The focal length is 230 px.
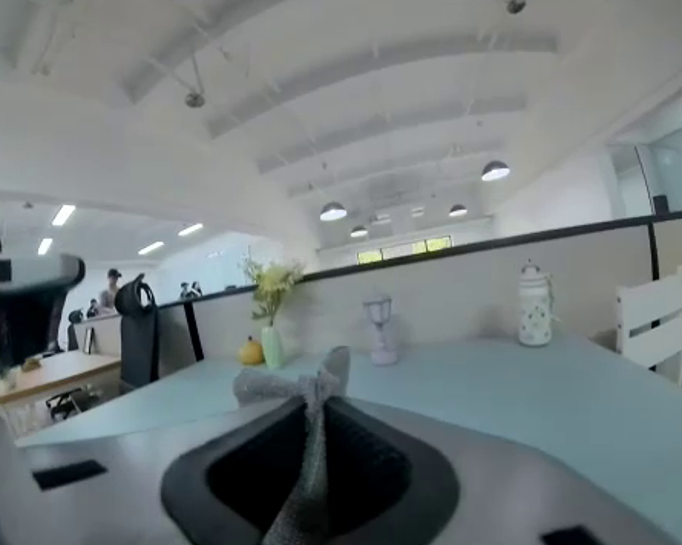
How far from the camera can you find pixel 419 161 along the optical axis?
4.690m

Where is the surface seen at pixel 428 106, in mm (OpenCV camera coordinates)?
(1564, -2888, 3475)

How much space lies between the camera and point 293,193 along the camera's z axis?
5.267 metres

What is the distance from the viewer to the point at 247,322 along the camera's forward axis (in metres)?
0.785

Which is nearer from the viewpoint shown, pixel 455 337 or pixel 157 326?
pixel 455 337

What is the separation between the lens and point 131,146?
6.386ft

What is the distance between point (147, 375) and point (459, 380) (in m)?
0.997

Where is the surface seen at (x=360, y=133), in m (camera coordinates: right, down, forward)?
(0.393, -2.507, 3.858)

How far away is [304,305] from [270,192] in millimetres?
4547

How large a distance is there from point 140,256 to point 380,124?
6421 mm

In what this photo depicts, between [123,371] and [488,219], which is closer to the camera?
[123,371]

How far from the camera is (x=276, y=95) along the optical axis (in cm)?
275.9

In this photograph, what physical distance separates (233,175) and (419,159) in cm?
379.2

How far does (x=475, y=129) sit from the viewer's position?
3.925 metres

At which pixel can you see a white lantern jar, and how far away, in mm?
(534, 305), 443 mm

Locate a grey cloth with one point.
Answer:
(298, 501)

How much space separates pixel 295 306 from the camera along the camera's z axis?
73.9cm

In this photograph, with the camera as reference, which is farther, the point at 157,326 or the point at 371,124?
the point at 371,124

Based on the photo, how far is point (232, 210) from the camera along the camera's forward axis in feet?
11.877
